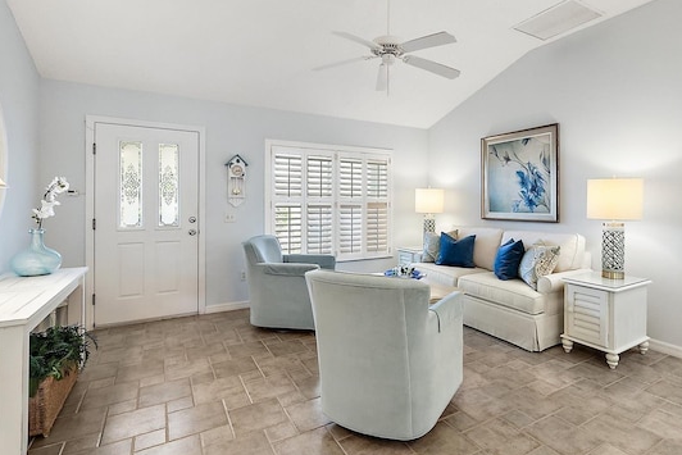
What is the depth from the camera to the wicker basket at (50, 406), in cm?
214.1
